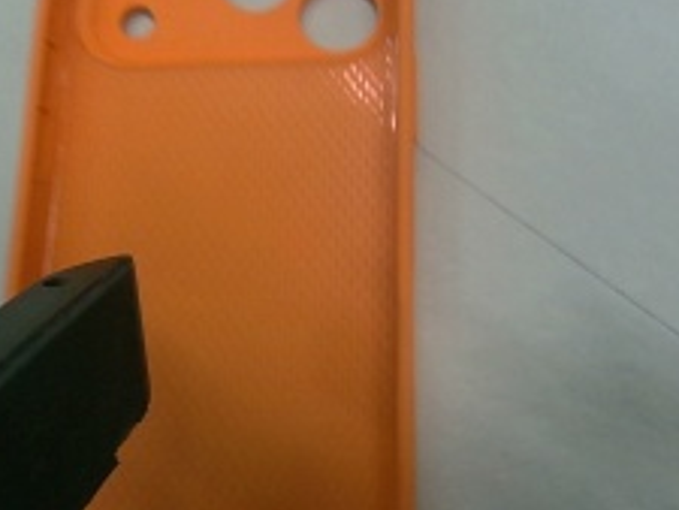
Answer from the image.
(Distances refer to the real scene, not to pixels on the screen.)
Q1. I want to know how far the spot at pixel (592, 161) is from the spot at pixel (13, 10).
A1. 13 cm

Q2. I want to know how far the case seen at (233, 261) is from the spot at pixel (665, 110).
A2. 9 cm

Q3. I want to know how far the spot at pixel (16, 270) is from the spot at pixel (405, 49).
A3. 9 cm

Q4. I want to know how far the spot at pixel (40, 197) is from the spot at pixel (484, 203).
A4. 9 cm

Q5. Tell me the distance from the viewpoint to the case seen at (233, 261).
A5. 13 cm

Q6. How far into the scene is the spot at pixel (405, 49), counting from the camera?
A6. 14 cm

